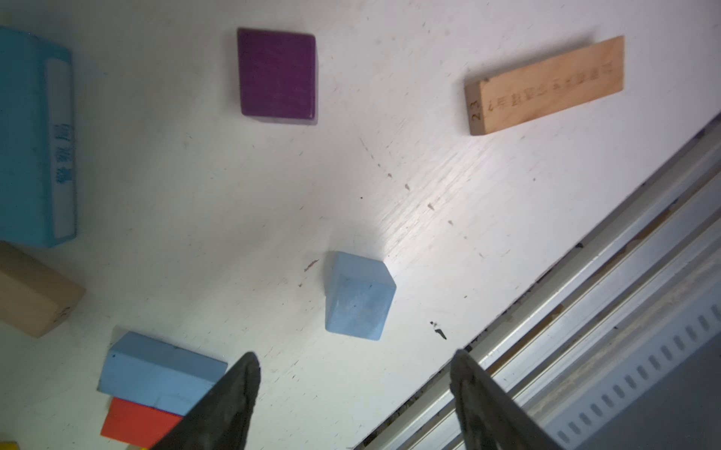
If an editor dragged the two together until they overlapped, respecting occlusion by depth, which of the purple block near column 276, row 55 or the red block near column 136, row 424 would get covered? The red block.
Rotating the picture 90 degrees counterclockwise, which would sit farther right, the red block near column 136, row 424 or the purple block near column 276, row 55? The red block.
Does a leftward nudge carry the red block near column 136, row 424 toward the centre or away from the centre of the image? Away from the centre.
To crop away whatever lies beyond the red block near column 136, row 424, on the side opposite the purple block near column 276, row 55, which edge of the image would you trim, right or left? Left.
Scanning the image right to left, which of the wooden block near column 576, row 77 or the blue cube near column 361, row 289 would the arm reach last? The blue cube.
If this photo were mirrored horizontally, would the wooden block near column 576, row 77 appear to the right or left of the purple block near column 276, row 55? Left.
